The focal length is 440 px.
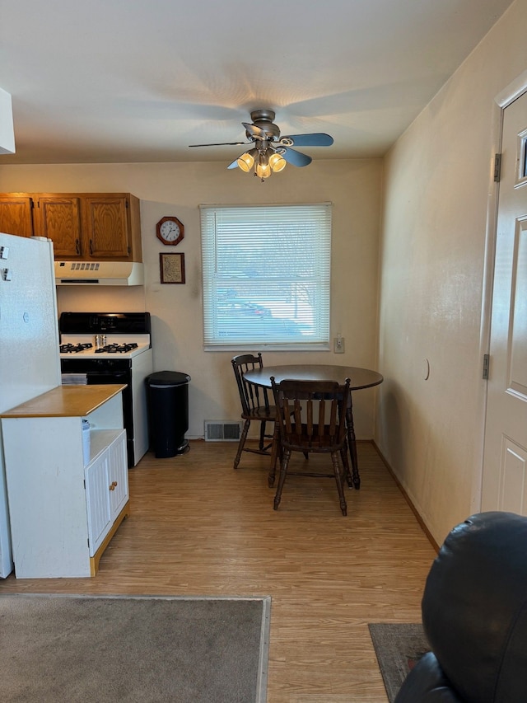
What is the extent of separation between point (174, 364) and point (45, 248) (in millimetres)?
1829

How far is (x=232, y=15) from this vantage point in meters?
1.79

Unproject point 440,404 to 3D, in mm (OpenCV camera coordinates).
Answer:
(1024, 306, 2525)

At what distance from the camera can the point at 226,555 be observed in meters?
2.46

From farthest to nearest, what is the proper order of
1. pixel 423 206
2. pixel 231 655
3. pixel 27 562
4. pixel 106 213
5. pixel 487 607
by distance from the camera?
pixel 106 213 > pixel 423 206 > pixel 27 562 > pixel 231 655 > pixel 487 607

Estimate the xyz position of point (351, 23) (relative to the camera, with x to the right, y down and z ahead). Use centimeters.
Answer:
(37, -139, 185)

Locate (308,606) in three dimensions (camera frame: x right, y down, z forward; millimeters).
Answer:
(211, 1199, 2053)

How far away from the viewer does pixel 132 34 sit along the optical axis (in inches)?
75.5

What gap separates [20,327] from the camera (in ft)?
7.83

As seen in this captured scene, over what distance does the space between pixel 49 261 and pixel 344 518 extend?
2486mm

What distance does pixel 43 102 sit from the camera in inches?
104

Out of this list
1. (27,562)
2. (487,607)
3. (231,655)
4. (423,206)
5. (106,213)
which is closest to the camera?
(487,607)

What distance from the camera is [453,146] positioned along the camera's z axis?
2.35 meters

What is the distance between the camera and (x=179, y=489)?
10.8ft

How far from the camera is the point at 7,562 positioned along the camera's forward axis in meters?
2.25

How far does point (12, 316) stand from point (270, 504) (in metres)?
2.00

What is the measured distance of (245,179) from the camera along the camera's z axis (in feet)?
13.1

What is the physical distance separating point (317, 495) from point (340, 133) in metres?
2.70

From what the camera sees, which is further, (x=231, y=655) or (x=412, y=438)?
(x=412, y=438)

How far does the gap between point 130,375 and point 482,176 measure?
2813mm

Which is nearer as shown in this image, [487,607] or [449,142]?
[487,607]

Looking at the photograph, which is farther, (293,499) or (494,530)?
(293,499)

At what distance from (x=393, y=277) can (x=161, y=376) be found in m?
2.17
